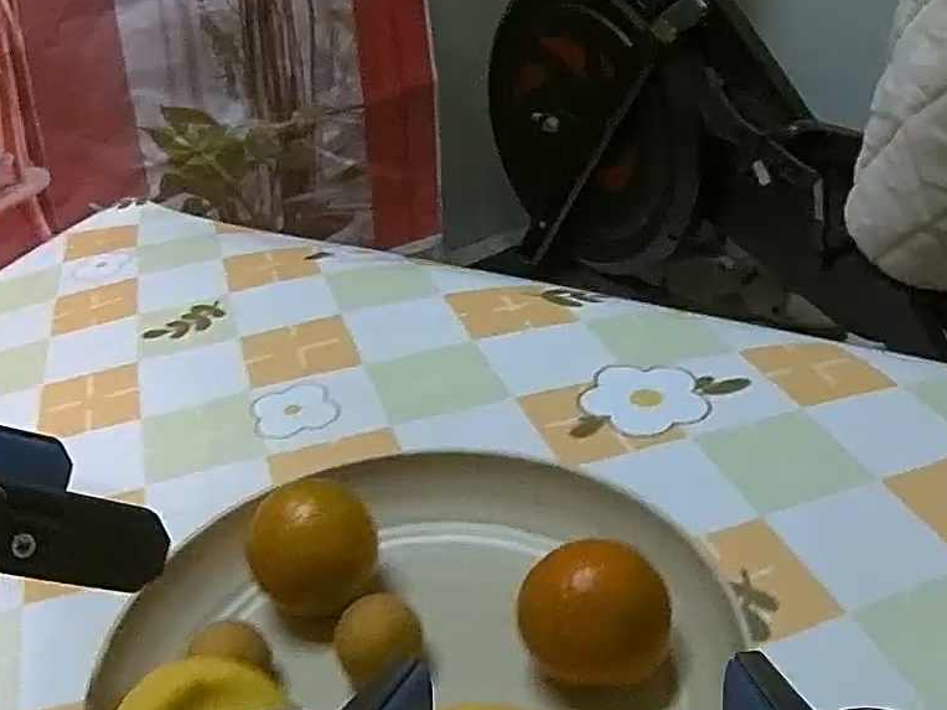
Let's figure out how wide the small bright orange located at (x=589, y=600) is. [millimeters] Format: JSON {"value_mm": 44}
Compute the depth of the exercise bike located at (x=643, y=114) in camera coordinates. [millimeters] Format: JSON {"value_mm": 1184}
Estimate the real-world distance between the round beige plate located at (x=465, y=522) and the exercise bike located at (x=643, y=114). [millimeters] Format: JSON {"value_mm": 994}
Give me the range from the camera to the round beige plate located at (x=465, y=522). [millimeters] Format: JSON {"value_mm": 325}
